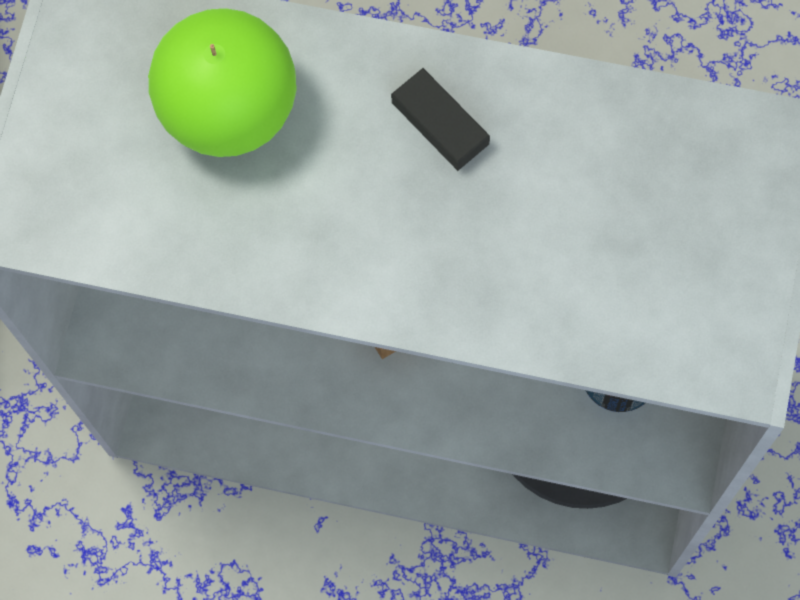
[request] Let's figure out how wide the block at (440, 119) is.
A) 0.7 inches
B) 1.1 inches
[reply] B
[request] Length of the block at (440, 119) (longest side)?
A) 2.4 inches
B) 4.4 inches
[reply] A
[request] What's the camera depth reading for the block at (440, 119)?
A) 13.1 inches
B) 76.5 inches
C) 42.5 inches
D) 23.6 inches
[reply] C
